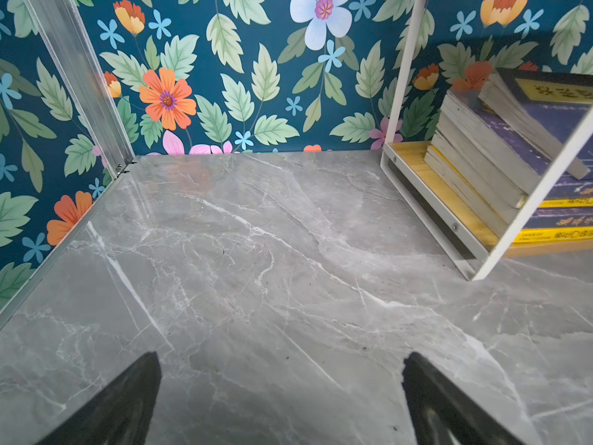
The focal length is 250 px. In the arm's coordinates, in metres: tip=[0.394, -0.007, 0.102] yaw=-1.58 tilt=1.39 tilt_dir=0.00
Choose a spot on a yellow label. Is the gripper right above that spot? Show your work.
Yellow label: at (543, 91)
Where the gripper would land: (284, 441)
Gap right in the picture ≈ 0.246 m
Gap up in the picture ≈ 0.206 m
Picture right, in the arm's axes = (cos(yaw), sin(yaw)) = (cos(-1.58), sin(-1.58)) = (-0.009, -1.000)
Picture up, in the arm's axes = (-sin(yaw), cos(yaw)) = (1.000, -0.009)
Move = gap right * picture right + gap up * picture up = 0.246 * (-0.009, -1.000) + 0.206 * (1.000, -0.009) = (0.204, -0.248) m
Target = tip + move = (0.394, -0.007) + (0.204, -0.248) = (0.598, -0.255) m
Distance to move = sqrt(0.204^2 + (-0.248)^2) = 0.321 m
Lined up (within 0.02 m)? 0.321 >= 0.02, so no
